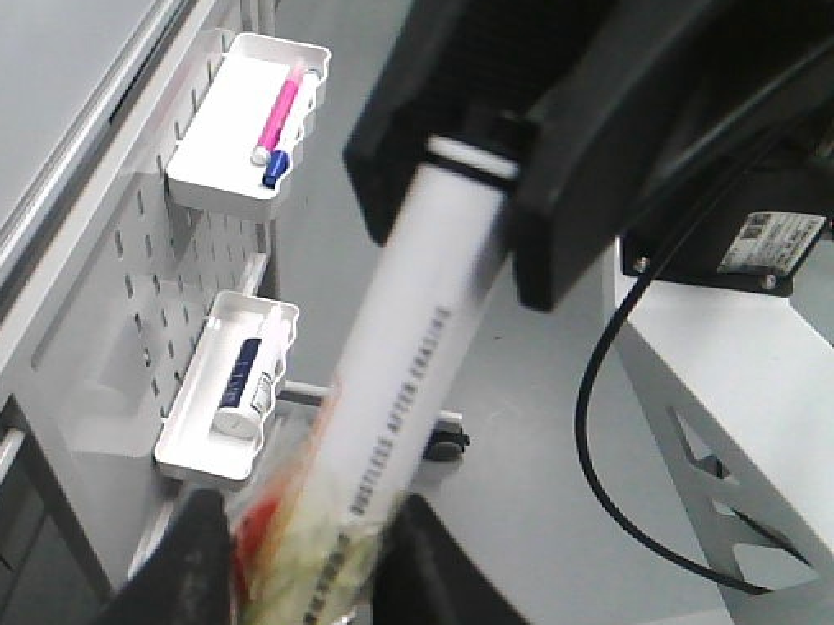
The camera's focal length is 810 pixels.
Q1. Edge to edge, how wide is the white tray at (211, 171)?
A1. About 9.2 centimeters

